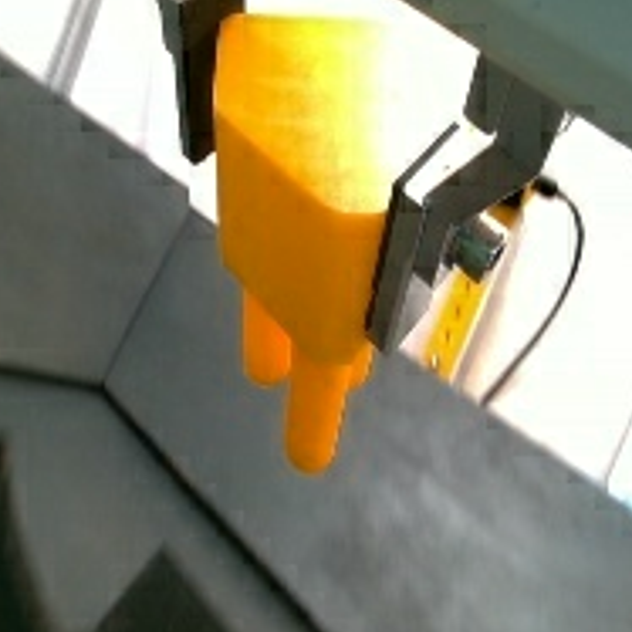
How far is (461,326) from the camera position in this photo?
1.707 feet

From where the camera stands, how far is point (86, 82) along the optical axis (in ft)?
3.007

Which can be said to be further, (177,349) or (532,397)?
(532,397)

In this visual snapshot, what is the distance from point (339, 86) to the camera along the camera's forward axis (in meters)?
0.133

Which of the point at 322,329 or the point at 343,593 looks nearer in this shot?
the point at 322,329

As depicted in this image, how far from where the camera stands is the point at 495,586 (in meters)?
0.350

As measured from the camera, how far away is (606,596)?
0.350 m

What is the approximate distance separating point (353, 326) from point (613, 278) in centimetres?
46.7

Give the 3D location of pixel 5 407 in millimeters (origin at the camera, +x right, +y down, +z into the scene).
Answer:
(-210, 46, 337)

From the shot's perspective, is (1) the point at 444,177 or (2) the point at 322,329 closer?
(1) the point at 444,177

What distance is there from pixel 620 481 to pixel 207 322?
0.363m

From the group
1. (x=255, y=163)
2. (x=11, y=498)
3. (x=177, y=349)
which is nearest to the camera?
(x=255, y=163)

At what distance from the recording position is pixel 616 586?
0.355 meters

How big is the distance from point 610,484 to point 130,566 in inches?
15.00

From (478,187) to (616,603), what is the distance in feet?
1.081

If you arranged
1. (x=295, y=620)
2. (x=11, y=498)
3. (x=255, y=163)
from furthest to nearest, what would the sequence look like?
1. (x=295, y=620)
2. (x=11, y=498)
3. (x=255, y=163)

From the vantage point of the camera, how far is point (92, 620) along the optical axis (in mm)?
232

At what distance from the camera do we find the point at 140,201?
535mm

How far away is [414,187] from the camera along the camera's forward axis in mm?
105

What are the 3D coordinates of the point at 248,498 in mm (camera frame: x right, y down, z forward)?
(-49, 100, 381)

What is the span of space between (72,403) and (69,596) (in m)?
0.192

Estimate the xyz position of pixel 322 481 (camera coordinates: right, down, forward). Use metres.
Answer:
(0.005, 0.092, 0.392)
